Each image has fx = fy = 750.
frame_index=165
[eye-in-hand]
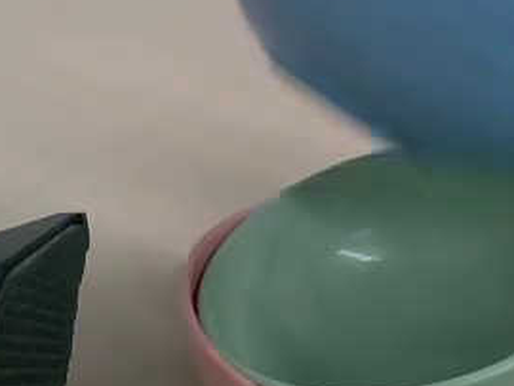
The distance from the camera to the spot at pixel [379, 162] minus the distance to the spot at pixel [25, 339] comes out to 19.9 centimeters.
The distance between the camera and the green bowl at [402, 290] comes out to 26.4 centimeters.
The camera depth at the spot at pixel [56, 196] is 39.5 centimeters.
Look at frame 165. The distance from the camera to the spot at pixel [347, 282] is 26.8 centimeters.
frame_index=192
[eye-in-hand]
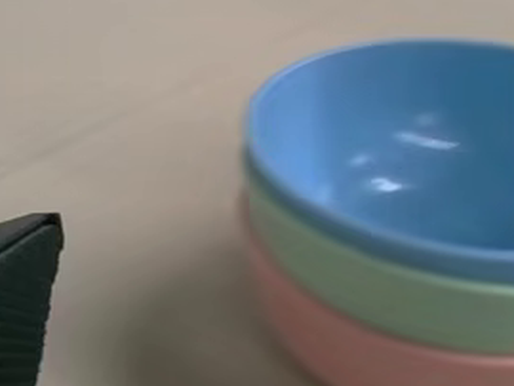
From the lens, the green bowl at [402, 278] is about 19.0 centimeters away.
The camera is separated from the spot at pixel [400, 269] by 19.0 centimeters.
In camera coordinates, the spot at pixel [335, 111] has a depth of 28.1 centimeters.
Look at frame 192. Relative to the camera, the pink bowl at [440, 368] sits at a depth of 20.0 centimeters.
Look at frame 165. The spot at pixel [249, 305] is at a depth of 24.8 centimeters.
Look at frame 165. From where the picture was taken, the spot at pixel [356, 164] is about 27.9 centimeters away.
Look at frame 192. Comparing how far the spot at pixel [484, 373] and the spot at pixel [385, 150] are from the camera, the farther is the spot at pixel [385, 150].
